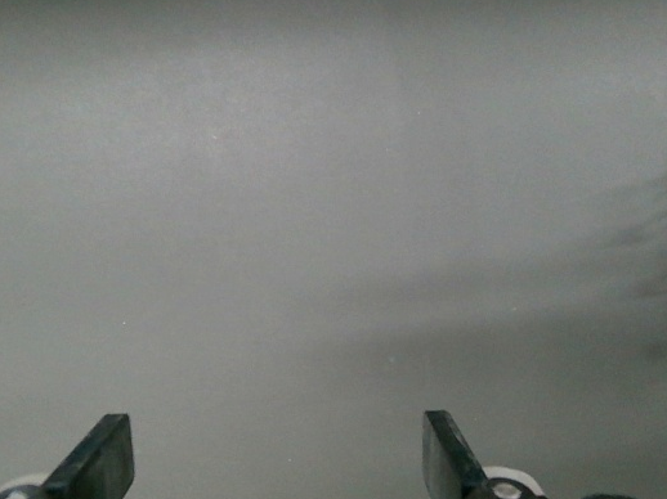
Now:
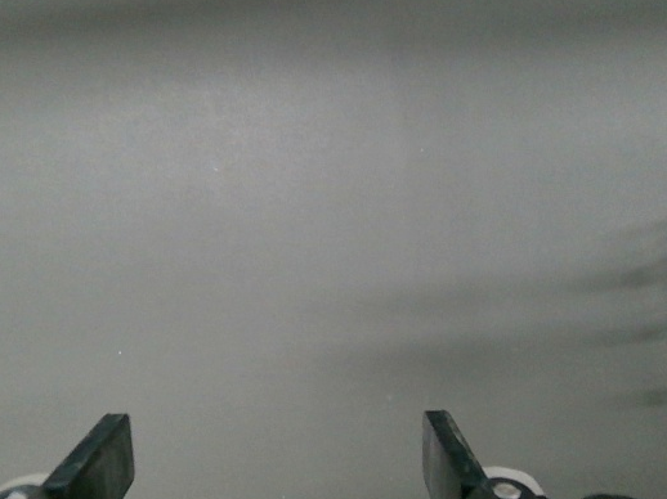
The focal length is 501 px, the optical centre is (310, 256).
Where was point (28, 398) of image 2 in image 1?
[34, 370]
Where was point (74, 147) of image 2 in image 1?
[71, 117]
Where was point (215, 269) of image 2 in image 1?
[216, 237]
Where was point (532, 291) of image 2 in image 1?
[530, 251]
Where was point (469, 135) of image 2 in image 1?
[466, 97]
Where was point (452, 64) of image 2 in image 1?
[448, 26]
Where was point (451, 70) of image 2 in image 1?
[447, 31]
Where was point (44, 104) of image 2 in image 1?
[39, 75]
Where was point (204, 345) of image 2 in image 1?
[207, 313]
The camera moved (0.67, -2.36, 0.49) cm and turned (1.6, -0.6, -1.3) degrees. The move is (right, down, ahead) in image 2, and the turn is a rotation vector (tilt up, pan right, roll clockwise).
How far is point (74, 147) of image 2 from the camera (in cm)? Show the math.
In image 1: (71, 117)
Lens distortion: small
Without the rotation = (71, 117) rotated by (-1.6, 0.6, 1.3) degrees = (82, 127)
Shift in y = 127 − 147 = -20 px
Pixels from centre = 127 − 256 = -129 px
Depth = (focal length × move down − pixels from centre × move ahead) ÷ shift = (501 × (-2.36) − (-129) × 0.49) ÷ (-20) = (-1182.36 − (-63.21)) ÷ (-20) = -1119.15 ÷ (-20) = 56.0 cm
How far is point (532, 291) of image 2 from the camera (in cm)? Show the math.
In image 1: (530, 251)
Lens distortion: small
Without the rotation = (530, 251) rotated by (-1.6, 0.6, 1.3) degrees = (536, 270)
Shift in y = 270 − 291 = -21 px
Pixels from centre = 270 − 256 = 14 px
Depth = (focal length × move down − pixels from centre × move ahead) ÷ shift = (501 × (-2.36) − 14 × 0.49) ÷ (-21) = (-1182.36 − 6.86) ÷ (-21) = -1189.22 ÷ (-21) = 56.6 cm
